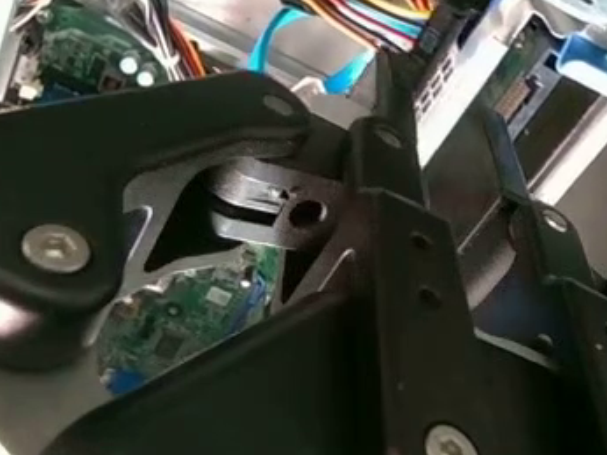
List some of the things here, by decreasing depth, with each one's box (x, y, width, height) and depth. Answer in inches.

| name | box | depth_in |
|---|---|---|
| green circuit board | [98, 248, 183, 146] | 16.8 |
| green circuit board | [37, 2, 126, 100] | 13.0 |
| green circuit board | [482, 28, 67, 91] | 7.8 |

